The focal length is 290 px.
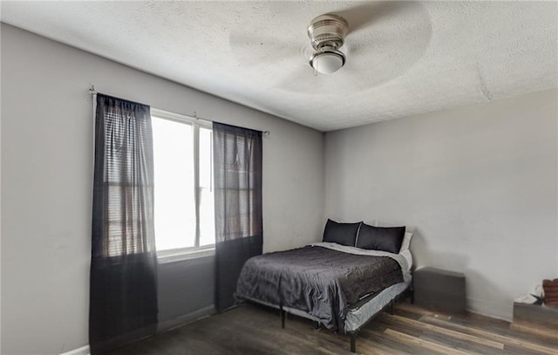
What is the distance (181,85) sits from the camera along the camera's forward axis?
306 centimetres

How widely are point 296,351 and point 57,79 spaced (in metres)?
2.91

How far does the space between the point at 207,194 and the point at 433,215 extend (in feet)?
9.61

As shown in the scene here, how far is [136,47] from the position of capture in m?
2.29

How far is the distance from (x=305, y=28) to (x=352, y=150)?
9.72 feet

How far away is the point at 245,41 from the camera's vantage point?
2170 millimetres

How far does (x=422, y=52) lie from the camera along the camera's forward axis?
232cm

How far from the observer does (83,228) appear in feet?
7.63

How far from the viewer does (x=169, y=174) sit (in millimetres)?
2938

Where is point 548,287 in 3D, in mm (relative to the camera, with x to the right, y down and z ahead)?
(2678, 1090, 2879)

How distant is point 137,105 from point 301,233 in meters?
2.93

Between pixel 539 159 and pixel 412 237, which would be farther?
pixel 412 237

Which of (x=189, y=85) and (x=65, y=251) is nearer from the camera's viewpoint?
(x=65, y=251)

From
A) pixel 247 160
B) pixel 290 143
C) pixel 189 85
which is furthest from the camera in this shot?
pixel 290 143

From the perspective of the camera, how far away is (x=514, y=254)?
325cm

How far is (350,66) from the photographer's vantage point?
2.56 m

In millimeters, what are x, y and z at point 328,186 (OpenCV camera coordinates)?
(847, 150, 4988)

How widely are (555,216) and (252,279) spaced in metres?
3.26

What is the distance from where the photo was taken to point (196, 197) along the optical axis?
3146mm

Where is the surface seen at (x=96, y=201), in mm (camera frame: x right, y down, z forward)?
(-1484, 198, 2357)

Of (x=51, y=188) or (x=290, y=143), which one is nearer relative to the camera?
(x=51, y=188)

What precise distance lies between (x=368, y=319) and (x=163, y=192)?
2313 millimetres

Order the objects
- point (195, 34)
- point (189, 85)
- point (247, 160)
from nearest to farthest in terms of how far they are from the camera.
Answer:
point (195, 34)
point (189, 85)
point (247, 160)
